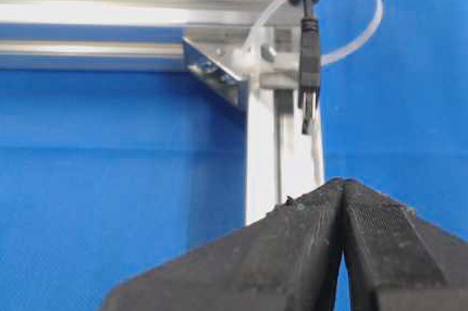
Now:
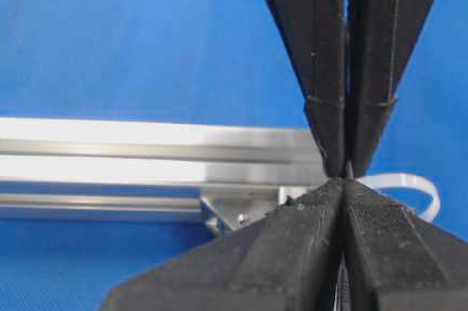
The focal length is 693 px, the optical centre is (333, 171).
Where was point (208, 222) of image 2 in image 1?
[190, 66]
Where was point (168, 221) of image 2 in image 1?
[153, 70]
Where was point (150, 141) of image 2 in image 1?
out of view
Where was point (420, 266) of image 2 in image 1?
on the gripper
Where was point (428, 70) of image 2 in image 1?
out of view
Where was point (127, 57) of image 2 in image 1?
out of view
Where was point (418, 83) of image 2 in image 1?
out of view
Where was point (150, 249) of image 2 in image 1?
[139, 91]
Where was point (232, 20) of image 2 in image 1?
out of view
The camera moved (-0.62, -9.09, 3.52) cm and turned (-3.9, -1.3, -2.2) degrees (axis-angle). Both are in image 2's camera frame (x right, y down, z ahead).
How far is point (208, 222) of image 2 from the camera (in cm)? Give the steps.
In image 1: (190, 66)
Lens distortion: small
Without the rotation = (190, 66) rotated by (3.9, 1.3, 2.2) degrees = (210, 13)
Shift in y = 13 - 222 = -209 px
Pixels from centre = 13 - 171 = -158 px
Depth = (focal length × move down - pixels from centre × move ahead) / shift = (693 × (-9.09) - (-158) × 3.52) / (-209) = (-6299.37 - (-556.16)) / (-209) = -5743.21 / (-209) = 27.5 cm
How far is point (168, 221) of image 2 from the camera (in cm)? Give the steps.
In image 1: (153, 70)
Lens distortion: small
Without the rotation = (153, 70) rotated by (3.9, 1.3, 2.2) degrees = (172, 15)
Shift in y = 15 - 221 = -206 px
Pixels from centre = 15 - 171 = -156 px
Depth = (focal length × move down - pixels from centre × move ahead) / shift = (693 × (-9.09) - (-156) × 3.52) / (-206) = (-6299.37 - (-549.12)) / (-206) = -5750.25 / (-206) = 27.9 cm
